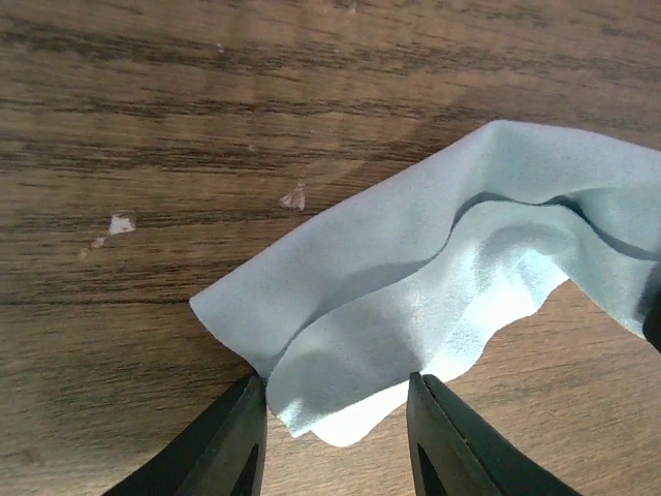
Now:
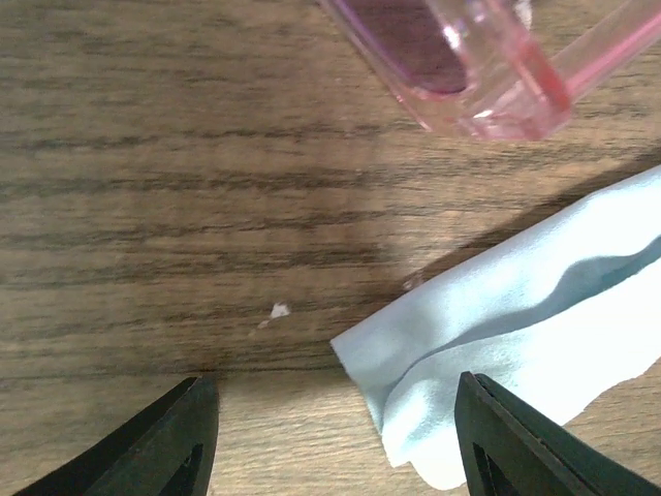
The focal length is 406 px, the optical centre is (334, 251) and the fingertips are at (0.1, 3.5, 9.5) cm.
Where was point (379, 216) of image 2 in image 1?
[248, 110]
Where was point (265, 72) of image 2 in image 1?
out of view
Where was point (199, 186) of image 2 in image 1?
out of view
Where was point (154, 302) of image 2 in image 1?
out of view
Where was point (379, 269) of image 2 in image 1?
[250, 178]
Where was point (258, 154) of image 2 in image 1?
[78, 3]
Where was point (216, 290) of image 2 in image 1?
[25, 193]
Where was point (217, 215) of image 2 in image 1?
[18, 85]
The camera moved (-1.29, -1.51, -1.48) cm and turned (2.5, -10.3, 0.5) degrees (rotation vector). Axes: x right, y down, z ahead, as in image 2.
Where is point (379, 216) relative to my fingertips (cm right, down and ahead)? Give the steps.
In image 1: (248, 110)
Lens distortion: small
With the camera's turn undone = (248, 110) rotated by (-2.5, 10.3, -0.5) degrees = (322, 133)
Shift in y = 133 - 216 = -83 px
Pixels from centre = 133 - 251 = -118 px
Depth = (focal length · move down - pixels from centre · move ahead) / shift = (406 · (-1.51) - (-118) · (-1.48)) / (-83) = (-613.06 - 174.64) / (-83) = -787.7 / (-83) = 9.5 cm
Right of the camera = (x - centre x) · depth / focal length = (379 - 334) · 9.5 / 406 = 1.1 cm
Down from the camera = (y - centre y) · depth / focal length = (216 - 251) · 9.5 / 406 = -0.8 cm
From the fingertips = (right, down, depth) - fingertips = (1.1, -0.8, 9.5) - (0.1, 3.5, 9.5) = (1.0, -4.3, 0.0) cm
Between the fingers? no
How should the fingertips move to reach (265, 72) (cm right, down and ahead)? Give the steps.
In image 1: out of view, so can't triangulate
Depth by eye ≈ 8.2 cm
Right of the camera = (x - centre x) · depth / focal length = (265 - 334) · 8.2 / 406 = -1.4 cm
Down from the camera = (y - centre y) · depth / focal length = (72 - 251) · 8.2 / 406 = -3.6 cm
From the fingertips = (right, down, depth) - fingertips = (-1.4, -3.6, 8.2) - (0.1, 3.5, 9.5) = (-1.5, -7.1, -1.3) cm
Between the fingers? no
